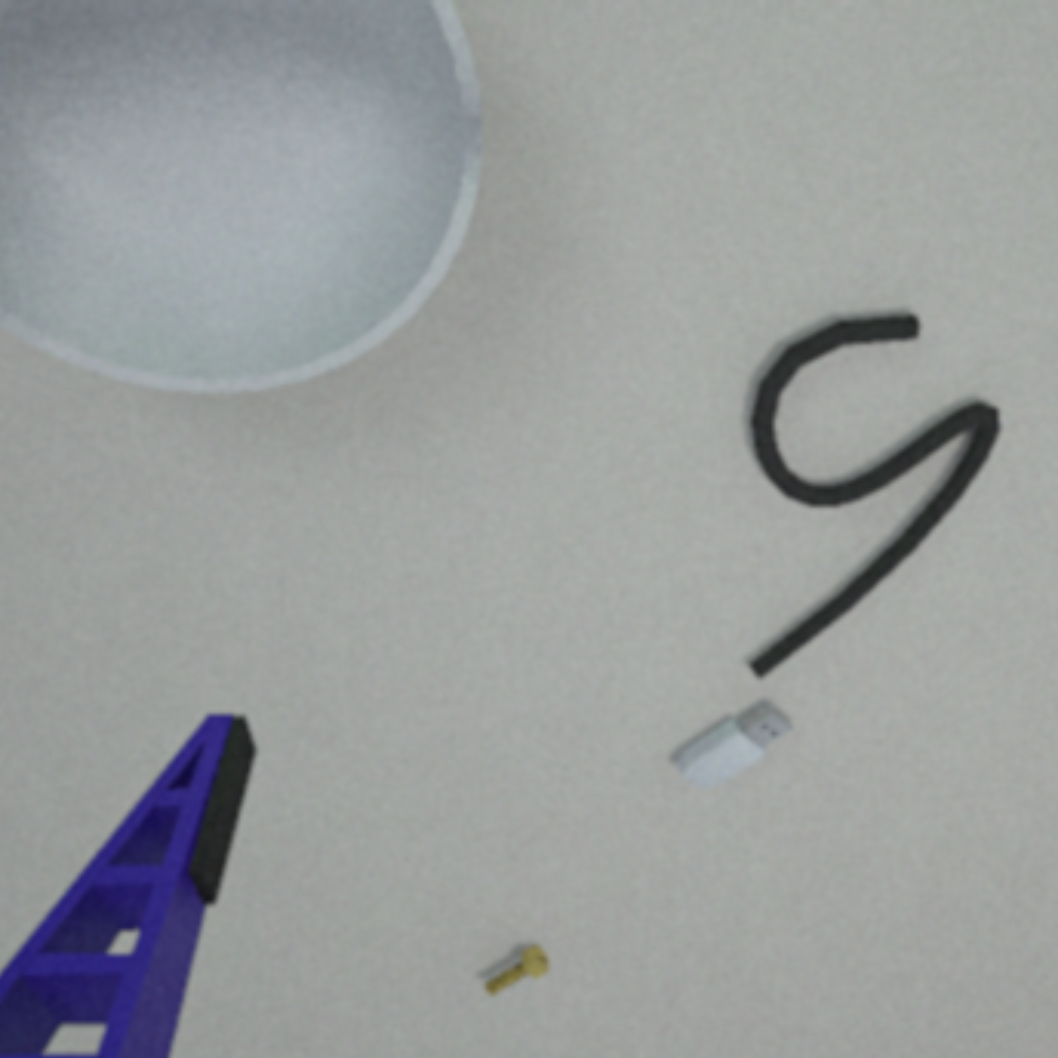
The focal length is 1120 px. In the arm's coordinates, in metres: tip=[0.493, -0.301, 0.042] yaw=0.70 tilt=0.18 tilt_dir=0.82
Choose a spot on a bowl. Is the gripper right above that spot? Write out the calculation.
Bowl: at (173, 170)
Spot straight below the gripper: (519, 227)
Gap right in the image ≈ -0.063 m
Gap up in the image ≈ 0.018 m
Image right, in the arm's axes = (cos(yaw), sin(yaw)) = (cos(0.70), sin(0.70)) = (0.765, 0.644)
Image up, in the arm's axes = (-sin(yaw), cos(yaw)) = (-0.644, 0.765)
Move = gap right · image right + gap up · image up = -0.063 · (0.765, 0.644) + 0.018 · (-0.644, 0.765) = (-0.060, -0.027) m
Target = tip + move = (0.493, -0.301) + (-0.060, -0.027) = (0.433, -0.328) m
Distance to move = √((-0.060)² + (-0.027)²) = 0.066 m
Lined up (within 0.02 m)? 0.066 ≥ 0.02, so no
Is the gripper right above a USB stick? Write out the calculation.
USB stick: at (733, 745)
Spot straight below the gripper: (519, 227)
Gap right in the image ≈ 0.059 m
Gap up in the image ≈ -0.171 m
Image right, in the arm's axes = (cos(yaw), sin(yaw)) = (cos(0.70), sin(0.70)) = (0.765, 0.644)
Image up, in the arm's axes = (-sin(yaw), cos(yaw)) = (-0.644, 0.765)
Move = gap right · image right + gap up · image up = 0.059 · (0.765, 0.644) + (-0.171) · (-0.644, 0.765) = (0.155, -0.093) m
Target = tip + move = (0.493, -0.301) + (0.155, -0.093) = (0.648, -0.394) m
Distance to move = √(0.155² + (-0.093)²) = 0.181 m
Lined up (within 0.02 m)? 0.181 ≥ 0.02, so no
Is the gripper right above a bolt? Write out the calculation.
Bolt: at (515, 973)
Spot straight below the gripper: (519, 227)
Gap right in the image ≈ -0.016 m
Gap up in the image ≈ -0.286 m
Image right, in the arm's axes = (cos(yaw), sin(yaw)) = (cos(0.70), sin(0.70)) = (0.765, 0.644)
Image up, in the arm's axes = (-sin(yaw), cos(yaw)) = (-0.644, 0.765)
Move = gap right · image right + gap up · image up = -0.016 · (0.765, 0.644) + (-0.286) · (-0.644, 0.765) = (0.172, -0.229) m
Target = tip + move = (0.493, -0.301) + (0.172, -0.229) = (0.665, -0.530) m
Distance to move = √(0.172² + (-0.229)²) = 0.286 m
Lined up (within 0.02 m)? 0.286 ≥ 0.02, so no
